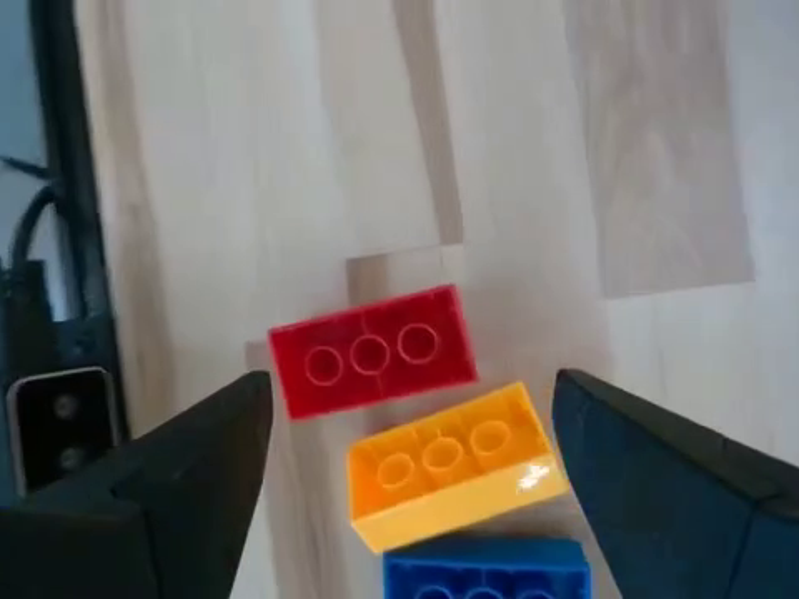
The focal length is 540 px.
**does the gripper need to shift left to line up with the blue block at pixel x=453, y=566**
nope

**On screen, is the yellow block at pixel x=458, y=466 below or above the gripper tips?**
below

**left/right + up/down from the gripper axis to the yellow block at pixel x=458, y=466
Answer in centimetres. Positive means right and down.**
[+1.9, +5.1]

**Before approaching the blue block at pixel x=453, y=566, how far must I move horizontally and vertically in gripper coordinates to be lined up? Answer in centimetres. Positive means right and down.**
[+1.8, +8.2]

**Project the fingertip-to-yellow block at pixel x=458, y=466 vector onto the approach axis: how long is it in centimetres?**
4.4

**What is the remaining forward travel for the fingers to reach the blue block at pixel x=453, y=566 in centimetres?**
3.5

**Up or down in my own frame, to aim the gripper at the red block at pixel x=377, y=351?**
down

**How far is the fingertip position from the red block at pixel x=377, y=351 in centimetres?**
6.9

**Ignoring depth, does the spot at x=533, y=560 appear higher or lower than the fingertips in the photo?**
lower

